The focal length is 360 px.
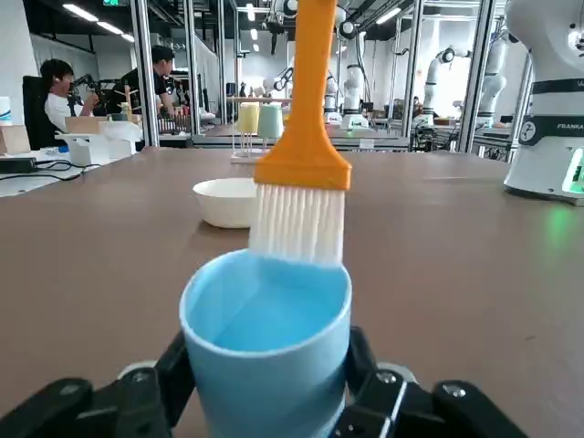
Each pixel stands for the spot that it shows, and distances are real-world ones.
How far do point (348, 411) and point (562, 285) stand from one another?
346mm

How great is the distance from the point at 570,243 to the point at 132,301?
0.50m

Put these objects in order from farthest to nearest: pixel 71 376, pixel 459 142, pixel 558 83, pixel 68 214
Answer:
pixel 459 142, pixel 558 83, pixel 68 214, pixel 71 376

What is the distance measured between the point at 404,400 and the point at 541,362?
0.622 ft

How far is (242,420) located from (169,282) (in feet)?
0.76

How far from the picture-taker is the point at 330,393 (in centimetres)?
12.1

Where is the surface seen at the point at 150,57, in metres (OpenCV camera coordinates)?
(-0.497, -0.580, 1.219)

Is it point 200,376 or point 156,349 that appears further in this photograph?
point 156,349

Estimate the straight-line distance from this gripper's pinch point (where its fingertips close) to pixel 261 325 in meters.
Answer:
0.01

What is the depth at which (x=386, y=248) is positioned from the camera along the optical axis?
1.345 feet

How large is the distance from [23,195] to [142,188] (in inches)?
7.84

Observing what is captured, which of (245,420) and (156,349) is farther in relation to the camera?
(156,349)

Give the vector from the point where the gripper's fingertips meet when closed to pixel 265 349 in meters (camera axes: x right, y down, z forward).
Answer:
(-0.005, 0.009, 0.014)

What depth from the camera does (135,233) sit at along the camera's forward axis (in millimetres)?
446

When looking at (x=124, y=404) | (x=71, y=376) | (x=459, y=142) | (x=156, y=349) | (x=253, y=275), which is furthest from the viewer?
(x=459, y=142)

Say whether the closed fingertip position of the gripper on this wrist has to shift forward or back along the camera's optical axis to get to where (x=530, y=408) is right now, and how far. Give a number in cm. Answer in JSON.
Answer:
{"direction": "forward", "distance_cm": 3.6}

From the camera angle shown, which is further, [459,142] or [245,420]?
[459,142]

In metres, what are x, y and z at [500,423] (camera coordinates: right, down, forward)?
(0.050, 0.048, 0.084)

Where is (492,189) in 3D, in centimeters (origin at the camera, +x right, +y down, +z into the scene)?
(41.5, -7.2, 73.4)

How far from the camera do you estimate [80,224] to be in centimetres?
47.8

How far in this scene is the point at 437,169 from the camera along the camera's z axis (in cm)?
97.4

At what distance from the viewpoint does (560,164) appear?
62.6 cm

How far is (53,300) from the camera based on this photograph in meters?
0.29

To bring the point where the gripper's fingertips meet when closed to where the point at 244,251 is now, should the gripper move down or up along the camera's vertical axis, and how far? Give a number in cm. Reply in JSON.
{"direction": "up", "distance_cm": 3.8}

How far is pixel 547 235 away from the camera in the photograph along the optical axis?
460mm

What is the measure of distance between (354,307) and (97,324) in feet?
0.65

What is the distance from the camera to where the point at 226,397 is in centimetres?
11.2
